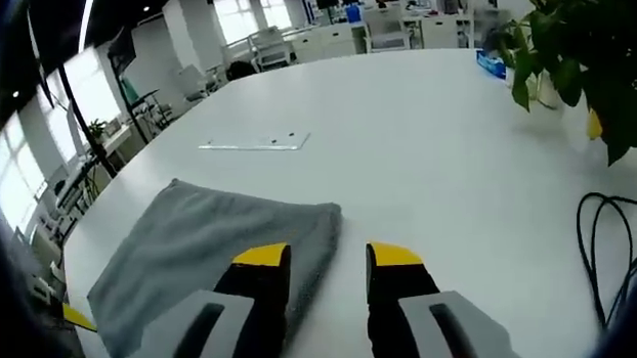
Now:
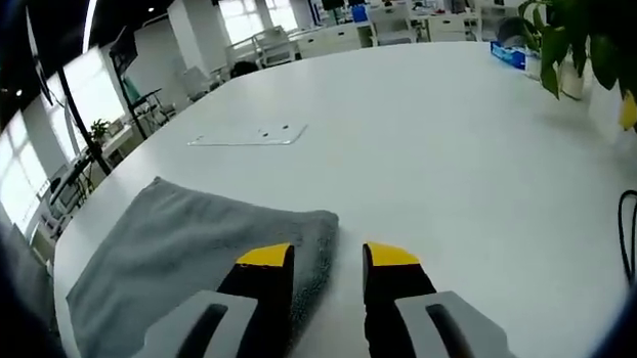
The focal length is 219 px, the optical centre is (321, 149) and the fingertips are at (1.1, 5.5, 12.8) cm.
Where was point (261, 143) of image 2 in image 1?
[270, 148]
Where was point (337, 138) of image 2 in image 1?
[338, 145]
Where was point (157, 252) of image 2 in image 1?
[187, 246]
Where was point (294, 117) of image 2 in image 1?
[296, 121]
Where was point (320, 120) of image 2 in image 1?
[320, 124]
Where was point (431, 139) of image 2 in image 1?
[417, 146]
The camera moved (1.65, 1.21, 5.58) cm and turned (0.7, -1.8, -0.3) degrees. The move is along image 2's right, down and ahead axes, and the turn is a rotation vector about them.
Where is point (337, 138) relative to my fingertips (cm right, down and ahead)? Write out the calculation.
Same point in image 1: (338, 145)
Lens distortion: small
With the camera's turn undone = (338, 145) rotated by (-0.7, 1.8, 0.3) degrees = (345, 148)
Disparity in y = 148 - 138 = 10 px
Pixels from centre = 148 - 149 = -1 px
Depth = (focal length * move down - pixels from centre * move ahead) / disparity = (219 * 1.21 - (-1) * 5.58) / 10 = (264.99 - (-5.58)) / 10 = 270.57 / 10 = 27.1 cm
Right of the camera = (x - centre x) * depth / focal length = (337 - 321) * 27.1 / 219 = 2.0 cm
Down from the camera = (y - centre y) * depth / focal length = (138 - 149) * 27.1 / 219 = -1.4 cm
From the fingertips = (right, down, depth) - fingertips = (2.0, -1.4, 27.1) - (1.1, 5.5, 12.8) = (0.9, -6.9, 14.3) cm
Would closing now pinch that exact spot? no
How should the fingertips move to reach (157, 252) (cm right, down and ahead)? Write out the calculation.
Same point in image 1: (187, 246)
Lens distortion: too large to triangulate
Depth ≈ 17.7 cm
Right of the camera ≈ -19.1 cm
Down from the camera ≈ 11.9 cm
From the fingertips = (right, down, depth) - fingertips = (-19.1, 11.9, 17.7) - (1.1, 5.5, 12.8) = (-20.2, 6.4, 4.9) cm
Would closing now pinch that exact spot? no
